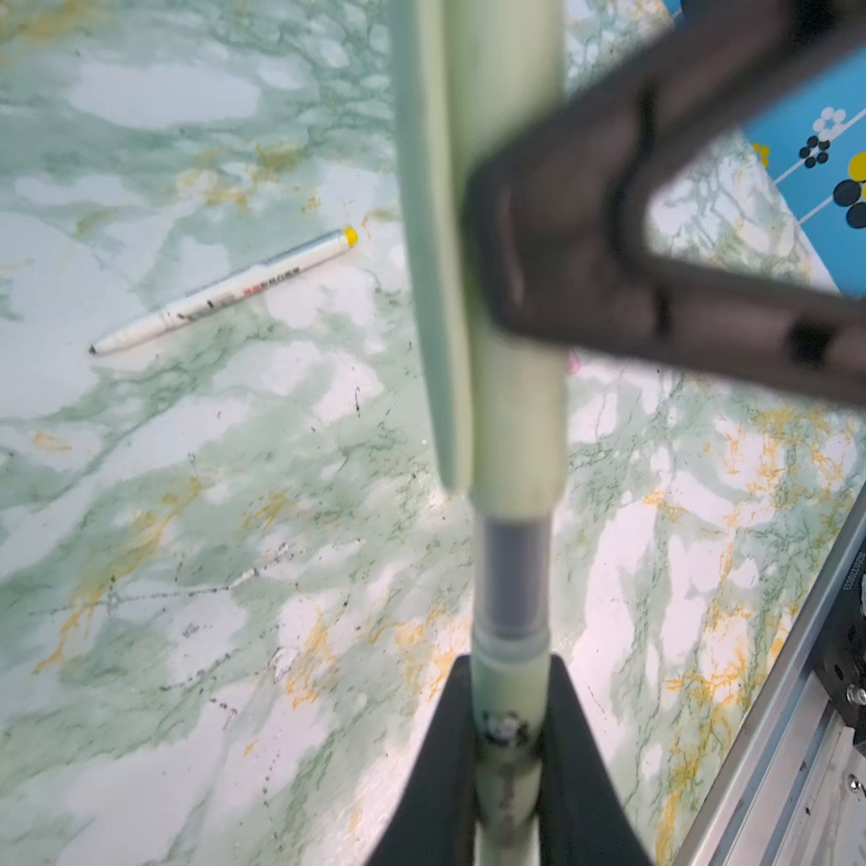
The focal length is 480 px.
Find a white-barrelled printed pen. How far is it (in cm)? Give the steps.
Position in the image: (225, 289)
Edge pixels: (91, 353), (356, 234)
Span in the image = sqrt((356 - 91)**2 + (353 - 234)**2) = 290 px
True span ~ 13.0 cm
Depth = focal length * true span / span in the image = 480 * 13.0 / 290 = 21.5 cm
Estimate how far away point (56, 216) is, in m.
0.21
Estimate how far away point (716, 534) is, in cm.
33.7
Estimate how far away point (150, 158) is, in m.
0.23
